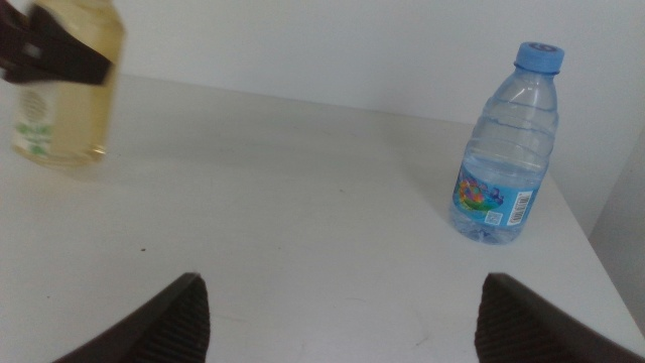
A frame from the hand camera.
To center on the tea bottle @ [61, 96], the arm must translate left.
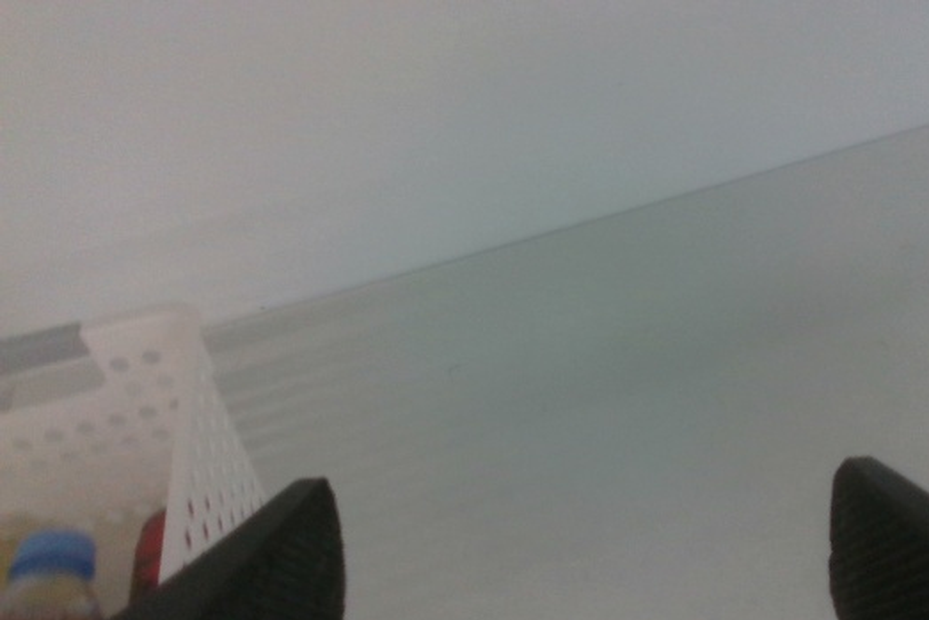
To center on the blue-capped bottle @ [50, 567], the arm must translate left.
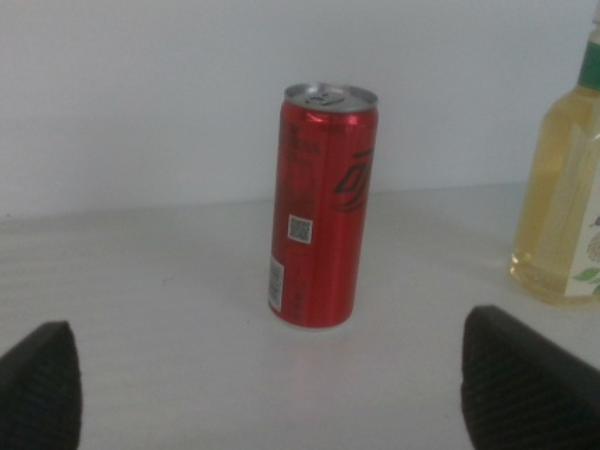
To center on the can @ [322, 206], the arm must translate right.
